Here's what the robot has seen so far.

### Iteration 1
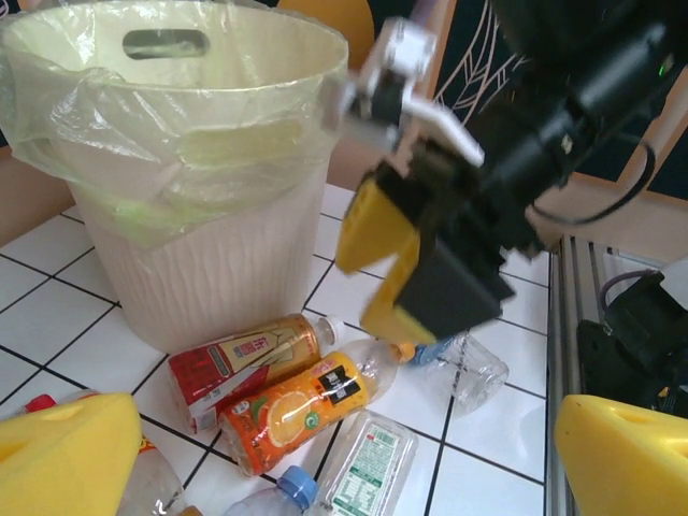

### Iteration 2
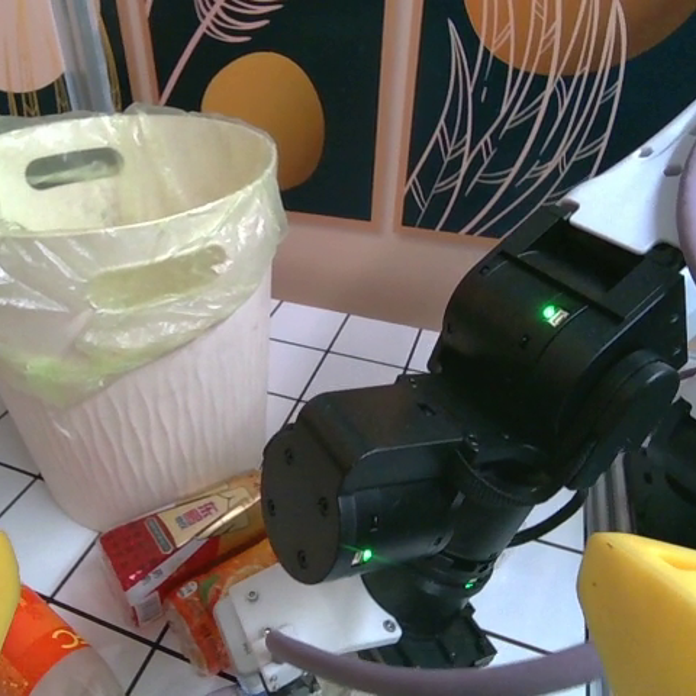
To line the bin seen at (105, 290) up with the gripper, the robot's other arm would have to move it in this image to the right.
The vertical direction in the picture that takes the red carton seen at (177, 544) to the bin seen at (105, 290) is up.
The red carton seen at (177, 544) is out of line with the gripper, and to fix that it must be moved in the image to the right.
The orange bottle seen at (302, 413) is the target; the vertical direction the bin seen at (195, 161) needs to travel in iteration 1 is down.
